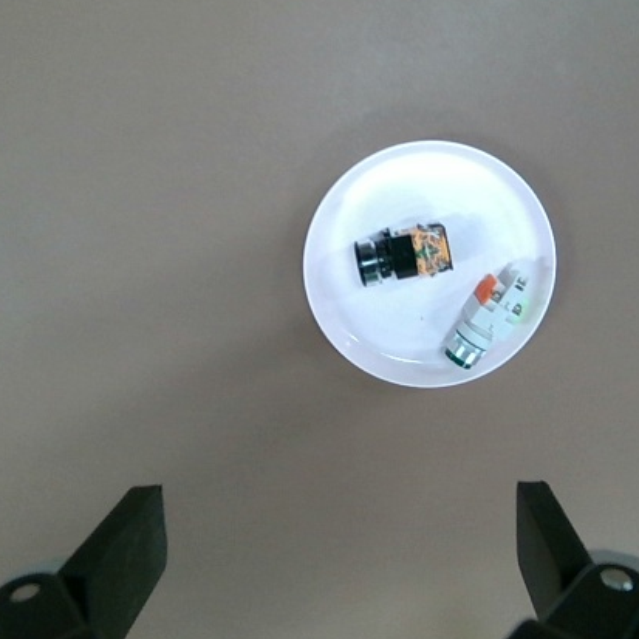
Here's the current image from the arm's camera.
the small white plate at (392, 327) L-R distance from jaws (inches; use signs: + is right): 0.9
distance from camera to the small white plate (inches): 18.3
